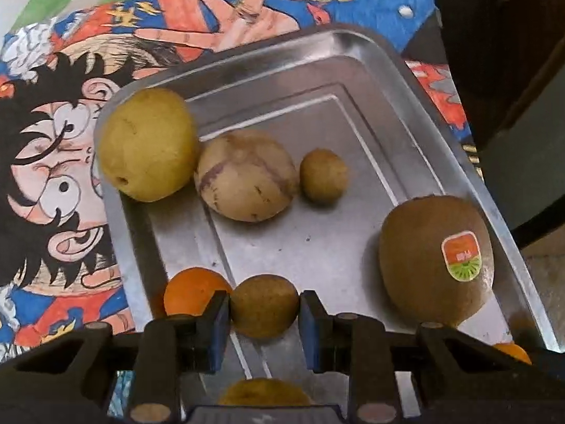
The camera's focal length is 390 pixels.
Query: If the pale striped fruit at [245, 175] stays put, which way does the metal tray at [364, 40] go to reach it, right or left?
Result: left
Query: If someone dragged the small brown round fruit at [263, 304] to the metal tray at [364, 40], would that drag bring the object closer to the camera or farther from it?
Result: farther
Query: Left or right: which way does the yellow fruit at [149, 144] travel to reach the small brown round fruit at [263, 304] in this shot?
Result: right
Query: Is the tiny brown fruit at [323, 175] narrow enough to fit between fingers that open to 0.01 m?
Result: no
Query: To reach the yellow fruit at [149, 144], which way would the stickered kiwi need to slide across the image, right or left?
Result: left
